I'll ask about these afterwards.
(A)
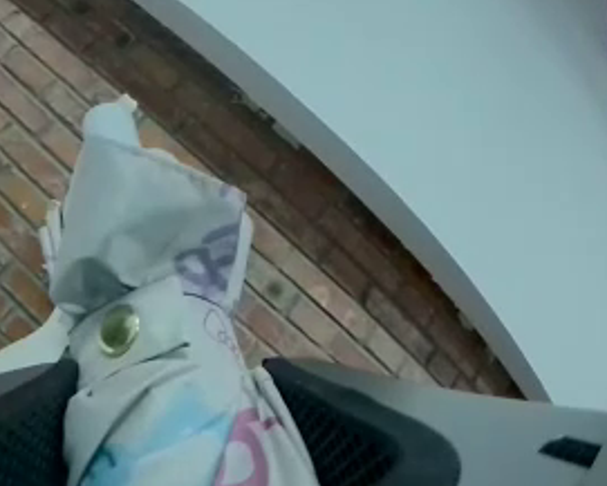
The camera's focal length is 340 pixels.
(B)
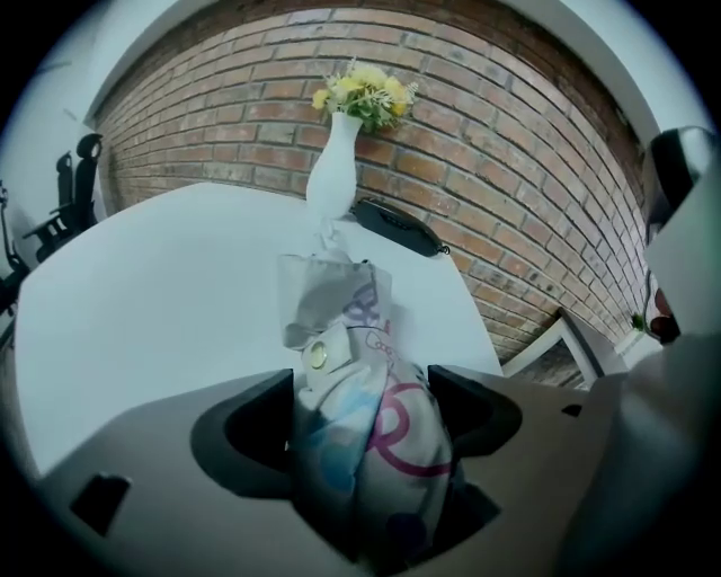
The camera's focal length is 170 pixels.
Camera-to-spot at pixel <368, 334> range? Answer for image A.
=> 70.8 centimeters.
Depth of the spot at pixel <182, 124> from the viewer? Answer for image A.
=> 53.7 centimeters.
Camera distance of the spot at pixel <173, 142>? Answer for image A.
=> 53.1 centimeters.
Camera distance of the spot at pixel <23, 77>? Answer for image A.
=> 40.0 centimeters.
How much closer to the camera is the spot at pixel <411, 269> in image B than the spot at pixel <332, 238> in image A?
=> 40.6 centimeters.
